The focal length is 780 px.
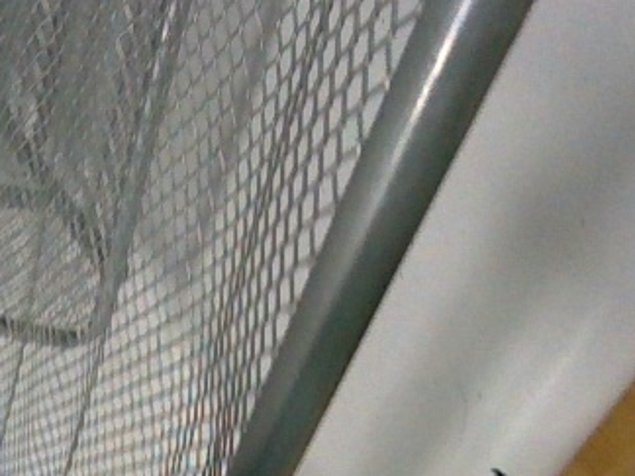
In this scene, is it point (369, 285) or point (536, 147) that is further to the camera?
point (536, 147)

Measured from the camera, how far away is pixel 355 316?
0.256 feet

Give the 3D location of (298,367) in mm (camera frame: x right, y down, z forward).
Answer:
(-2, 13, 80)

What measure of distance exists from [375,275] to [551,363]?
0.097 meters

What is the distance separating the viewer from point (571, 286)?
0.521ft

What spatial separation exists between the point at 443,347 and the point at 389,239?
11.6 cm

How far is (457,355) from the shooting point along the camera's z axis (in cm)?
18.1

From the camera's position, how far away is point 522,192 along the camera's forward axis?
0.169 m

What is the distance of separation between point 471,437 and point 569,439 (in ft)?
0.077

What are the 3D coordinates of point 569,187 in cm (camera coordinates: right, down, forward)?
(4.9, -0.9, 16.1)

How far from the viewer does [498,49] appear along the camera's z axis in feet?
0.227

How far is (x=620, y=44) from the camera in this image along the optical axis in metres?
0.154

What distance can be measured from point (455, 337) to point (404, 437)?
3.1 centimetres

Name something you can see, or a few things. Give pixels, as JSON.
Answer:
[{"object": "silver wire-mesh rack", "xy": [89, 151]}]

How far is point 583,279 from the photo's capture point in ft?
0.515

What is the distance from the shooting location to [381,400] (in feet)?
0.659
